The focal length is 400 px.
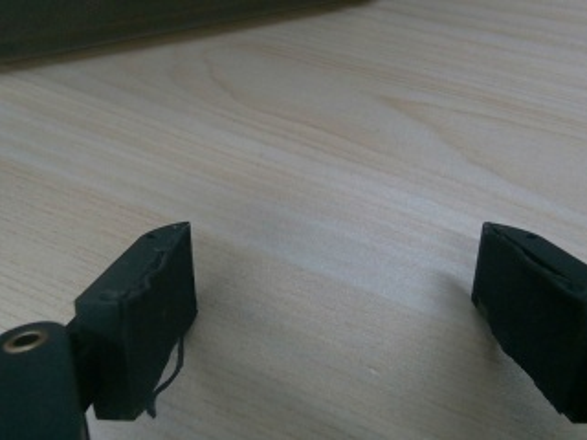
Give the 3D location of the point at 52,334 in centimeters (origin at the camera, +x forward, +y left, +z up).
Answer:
(5.8, 3.5, -1.7)

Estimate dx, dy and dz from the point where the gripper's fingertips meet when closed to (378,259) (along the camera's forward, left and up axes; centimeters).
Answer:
(-0.2, -1.3, -0.4)

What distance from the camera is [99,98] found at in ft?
0.468

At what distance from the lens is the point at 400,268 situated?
4.26 inches

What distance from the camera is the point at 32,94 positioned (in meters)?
0.144

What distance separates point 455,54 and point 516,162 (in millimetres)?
52

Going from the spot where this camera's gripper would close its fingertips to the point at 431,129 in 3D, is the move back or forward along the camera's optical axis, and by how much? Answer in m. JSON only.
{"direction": "forward", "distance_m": 0.020}

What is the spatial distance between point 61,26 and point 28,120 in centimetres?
3.6

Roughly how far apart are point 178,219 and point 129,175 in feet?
0.079

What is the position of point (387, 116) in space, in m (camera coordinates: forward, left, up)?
(0.135, -0.032, 0.035)

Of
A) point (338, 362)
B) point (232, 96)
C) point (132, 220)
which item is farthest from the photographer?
point (232, 96)

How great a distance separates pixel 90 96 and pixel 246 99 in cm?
5.6

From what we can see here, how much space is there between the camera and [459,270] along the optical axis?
0.108 m

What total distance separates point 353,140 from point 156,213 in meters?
0.066

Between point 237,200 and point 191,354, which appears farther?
point 237,200

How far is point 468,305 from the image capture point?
0.338ft

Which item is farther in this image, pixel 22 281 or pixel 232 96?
pixel 232 96

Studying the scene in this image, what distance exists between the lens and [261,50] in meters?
0.153

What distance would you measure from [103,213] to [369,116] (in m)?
0.090

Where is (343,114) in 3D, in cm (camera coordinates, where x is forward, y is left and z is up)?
(13.6, -1.7, 3.6)

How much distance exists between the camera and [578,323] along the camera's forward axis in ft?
0.199

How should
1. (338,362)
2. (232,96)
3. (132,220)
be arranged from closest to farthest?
1. (338,362)
2. (132,220)
3. (232,96)

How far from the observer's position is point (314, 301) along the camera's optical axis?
0.104m

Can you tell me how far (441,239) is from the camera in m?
0.112

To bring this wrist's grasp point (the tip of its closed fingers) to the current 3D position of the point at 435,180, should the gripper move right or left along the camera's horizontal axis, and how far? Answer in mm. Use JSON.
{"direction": "right", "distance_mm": 34}

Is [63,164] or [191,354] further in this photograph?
[63,164]

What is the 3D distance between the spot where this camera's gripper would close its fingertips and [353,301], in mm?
18
